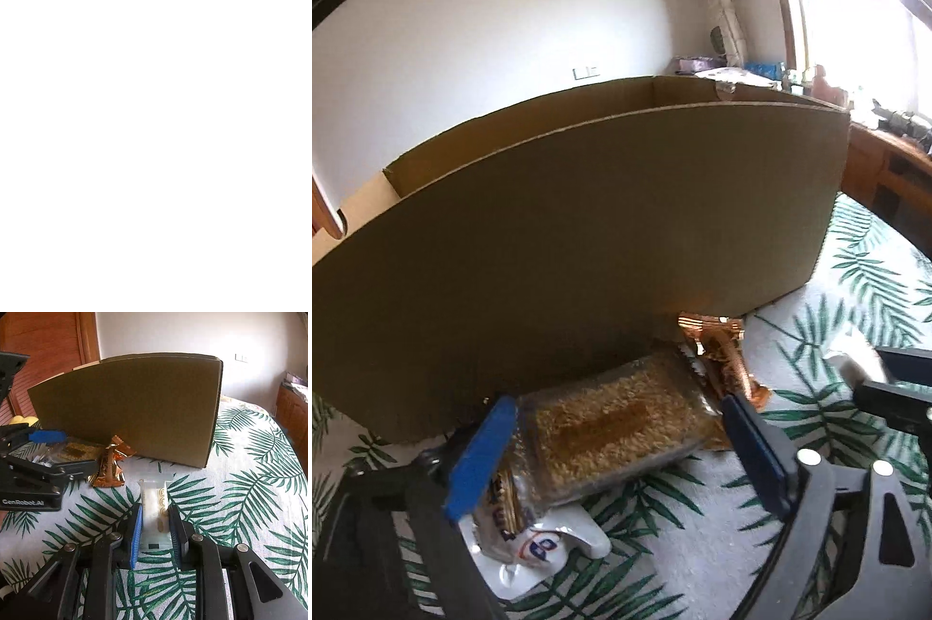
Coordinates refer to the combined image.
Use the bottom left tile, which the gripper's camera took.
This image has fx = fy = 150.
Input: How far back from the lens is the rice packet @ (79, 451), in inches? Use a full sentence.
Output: The depth of the rice packet @ (79, 451) is 7.0 inches.
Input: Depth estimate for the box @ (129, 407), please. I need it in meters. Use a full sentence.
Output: The depth of the box @ (129, 407) is 0.146 meters.
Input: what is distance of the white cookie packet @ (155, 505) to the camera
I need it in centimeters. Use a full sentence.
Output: The distance from the camera to the white cookie packet @ (155, 505) is 11.5 centimeters.
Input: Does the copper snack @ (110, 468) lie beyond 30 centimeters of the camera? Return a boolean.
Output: False
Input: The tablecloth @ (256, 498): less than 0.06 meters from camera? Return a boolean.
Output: False
